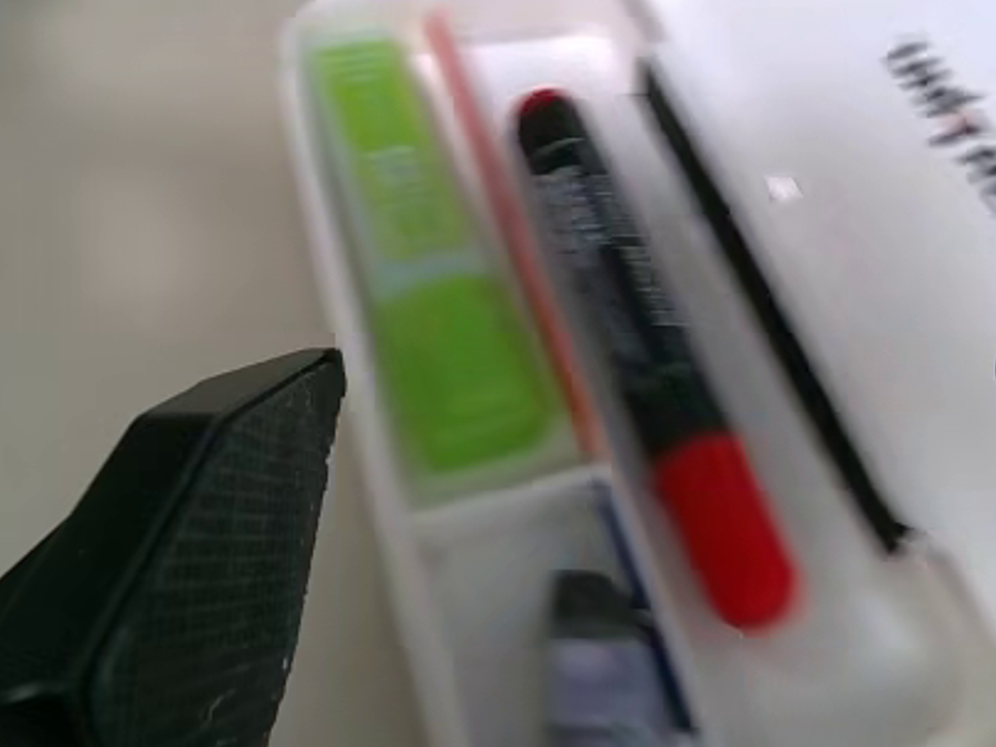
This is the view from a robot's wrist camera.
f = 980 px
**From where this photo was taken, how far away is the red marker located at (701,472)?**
18 centimeters

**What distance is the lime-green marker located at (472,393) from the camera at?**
20 centimeters

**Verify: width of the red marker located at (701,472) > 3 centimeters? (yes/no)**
no

